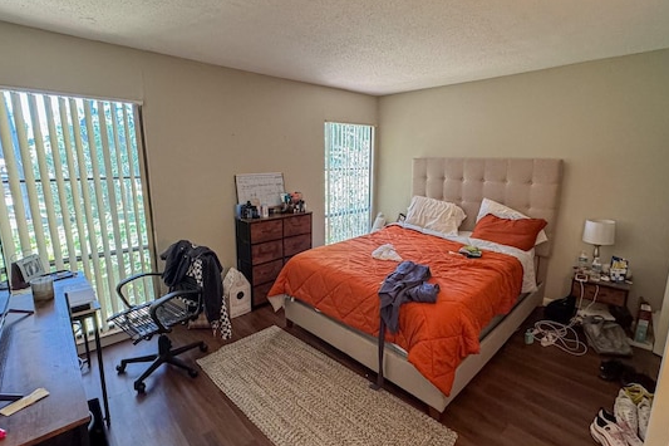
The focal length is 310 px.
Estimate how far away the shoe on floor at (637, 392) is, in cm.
203.5
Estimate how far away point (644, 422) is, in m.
1.840
